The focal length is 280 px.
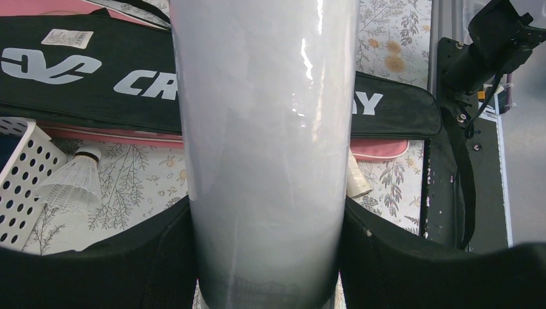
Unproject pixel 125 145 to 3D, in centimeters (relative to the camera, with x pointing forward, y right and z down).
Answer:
(36.4, -19.7, -1.5)

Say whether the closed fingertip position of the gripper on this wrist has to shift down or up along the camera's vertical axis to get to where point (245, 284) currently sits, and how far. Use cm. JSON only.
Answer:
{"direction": "down", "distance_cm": 2.4}

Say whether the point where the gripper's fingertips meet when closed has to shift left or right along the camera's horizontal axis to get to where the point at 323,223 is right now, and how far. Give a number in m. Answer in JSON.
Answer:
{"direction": "right", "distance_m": 0.019}

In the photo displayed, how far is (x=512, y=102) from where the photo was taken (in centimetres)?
49.3

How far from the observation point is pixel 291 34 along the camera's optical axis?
75 mm

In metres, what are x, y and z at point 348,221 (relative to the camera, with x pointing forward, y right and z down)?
(0.106, 0.028, 0.024)

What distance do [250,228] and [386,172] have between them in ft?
1.185

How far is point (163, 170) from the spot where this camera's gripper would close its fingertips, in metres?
0.253

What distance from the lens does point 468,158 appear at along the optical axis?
1.335ft

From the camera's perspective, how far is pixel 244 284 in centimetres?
9.3

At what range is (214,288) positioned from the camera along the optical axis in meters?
0.101

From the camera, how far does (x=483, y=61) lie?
0.410 m

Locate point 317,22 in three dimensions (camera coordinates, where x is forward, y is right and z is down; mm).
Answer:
(76, 12, -37)

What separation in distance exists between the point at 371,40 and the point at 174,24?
509mm

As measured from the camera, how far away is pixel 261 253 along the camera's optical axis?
0.089 m

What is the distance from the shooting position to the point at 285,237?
8.9 cm

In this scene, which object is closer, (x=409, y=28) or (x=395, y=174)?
(x=395, y=174)

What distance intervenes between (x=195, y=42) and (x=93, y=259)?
0.198 feet

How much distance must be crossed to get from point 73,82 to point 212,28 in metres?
0.358

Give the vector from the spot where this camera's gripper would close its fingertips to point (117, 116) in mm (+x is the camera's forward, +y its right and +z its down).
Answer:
(156, -172, -64)

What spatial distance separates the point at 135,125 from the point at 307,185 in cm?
27.3

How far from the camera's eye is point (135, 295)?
6.6cm

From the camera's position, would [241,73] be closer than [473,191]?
Yes

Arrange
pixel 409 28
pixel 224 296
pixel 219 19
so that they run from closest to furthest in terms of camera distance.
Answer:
pixel 219 19 < pixel 224 296 < pixel 409 28

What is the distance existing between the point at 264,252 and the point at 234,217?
1.5 cm

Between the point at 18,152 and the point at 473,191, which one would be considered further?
the point at 473,191

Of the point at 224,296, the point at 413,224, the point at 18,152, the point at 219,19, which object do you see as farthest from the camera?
the point at 413,224
